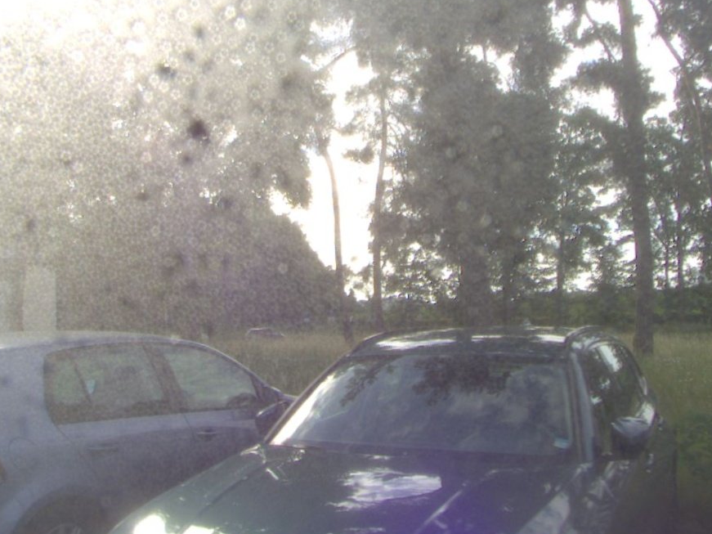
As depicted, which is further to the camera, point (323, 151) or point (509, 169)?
point (509, 169)

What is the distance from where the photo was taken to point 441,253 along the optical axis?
8.87 meters

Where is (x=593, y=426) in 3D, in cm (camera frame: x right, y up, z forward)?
(98, -64, 338)

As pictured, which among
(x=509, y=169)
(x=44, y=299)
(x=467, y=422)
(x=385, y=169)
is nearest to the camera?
(x=467, y=422)

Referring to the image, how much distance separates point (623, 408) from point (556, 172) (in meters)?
5.77

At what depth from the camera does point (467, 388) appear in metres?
3.82

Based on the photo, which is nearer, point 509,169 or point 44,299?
point 509,169

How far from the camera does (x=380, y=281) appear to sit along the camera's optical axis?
163 feet

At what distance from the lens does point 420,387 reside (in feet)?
15.1

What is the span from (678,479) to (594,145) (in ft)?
22.7

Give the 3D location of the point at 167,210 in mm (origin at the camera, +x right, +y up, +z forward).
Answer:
(-5677, 1624, 23825)

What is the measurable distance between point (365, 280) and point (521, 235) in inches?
1655

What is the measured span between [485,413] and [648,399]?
98 centimetres

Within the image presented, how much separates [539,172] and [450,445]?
543 cm

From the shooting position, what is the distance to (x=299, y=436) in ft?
12.6

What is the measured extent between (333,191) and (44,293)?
3412 centimetres

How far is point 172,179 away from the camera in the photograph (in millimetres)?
23268

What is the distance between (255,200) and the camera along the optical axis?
2204 centimetres

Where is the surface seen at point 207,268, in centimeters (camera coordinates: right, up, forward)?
(-486, -4, 2590)

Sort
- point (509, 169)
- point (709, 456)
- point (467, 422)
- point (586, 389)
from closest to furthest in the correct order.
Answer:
point (586, 389) < point (467, 422) < point (709, 456) < point (509, 169)

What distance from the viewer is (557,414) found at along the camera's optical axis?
14.2 feet

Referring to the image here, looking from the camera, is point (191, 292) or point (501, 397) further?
point (191, 292)

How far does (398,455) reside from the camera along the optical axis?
437 cm
